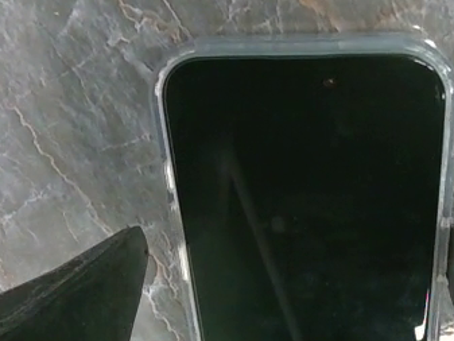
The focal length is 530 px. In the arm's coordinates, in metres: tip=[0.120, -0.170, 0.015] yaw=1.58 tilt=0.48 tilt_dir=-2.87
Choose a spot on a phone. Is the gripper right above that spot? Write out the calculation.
Phone: at (309, 147)
Where the gripper would land: (295, 239)
Gap right in the picture ≈ 0.004 m
Gap up in the picture ≈ 0.029 m
Picture right, in the arm's axes = (cos(yaw), sin(yaw)) = (cos(1.58), sin(1.58)) = (-0.009, 1.000)
Picture up, in the arm's axes = (-sin(yaw), cos(yaw)) = (-1.000, -0.009)
Move = gap right × picture right + gap up × picture up = 0.004 × (-0.009, 1.000) + 0.029 × (-1.000, -0.009) = (-0.029, 0.004) m
Goal = tip + move = (0.120, -0.170) + (-0.029, 0.004) = (0.091, -0.166) m
Distance to move = √((-0.029)² + 0.004²) = 0.029 m
Lined up (within 0.02 m)? 0.029 ≥ 0.02, so no
